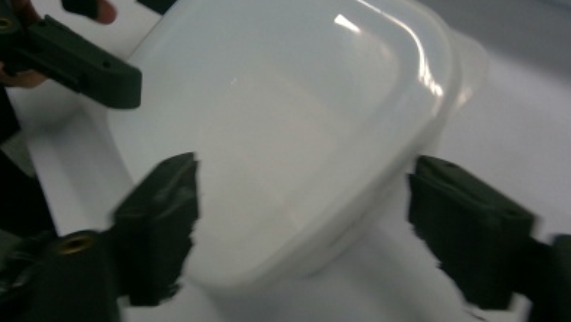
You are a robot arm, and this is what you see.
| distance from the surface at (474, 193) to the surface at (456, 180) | 0.6 cm |
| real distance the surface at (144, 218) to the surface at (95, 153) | 18.3 cm |
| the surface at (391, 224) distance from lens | 14.7 cm |
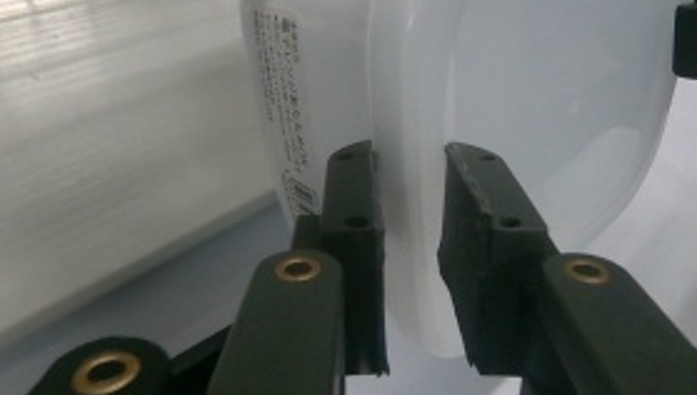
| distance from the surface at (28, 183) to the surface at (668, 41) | 21.8 cm |
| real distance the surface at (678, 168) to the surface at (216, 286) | 26.3 cm |
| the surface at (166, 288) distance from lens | 19.4 cm |
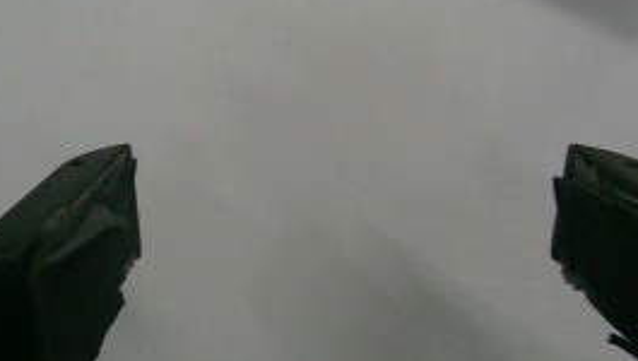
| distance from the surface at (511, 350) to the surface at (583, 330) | 1.9 cm |
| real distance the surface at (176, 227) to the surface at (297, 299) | 3.7 cm |
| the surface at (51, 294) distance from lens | 6.4 cm |
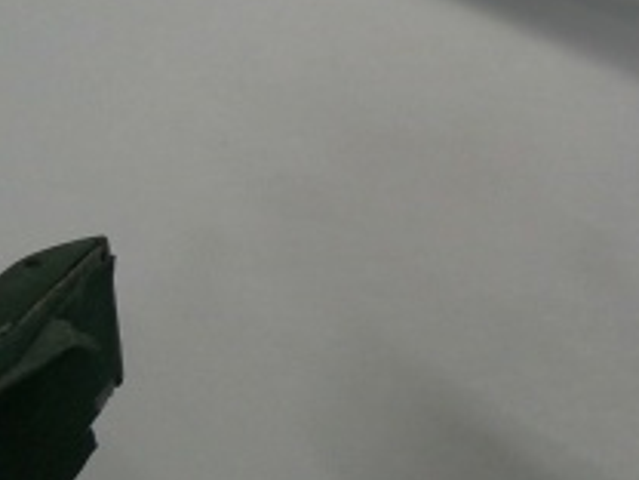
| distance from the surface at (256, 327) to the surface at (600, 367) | 7.6 cm |
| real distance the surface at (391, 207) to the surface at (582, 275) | 4.8 cm |
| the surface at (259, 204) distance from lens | 17.0 cm |
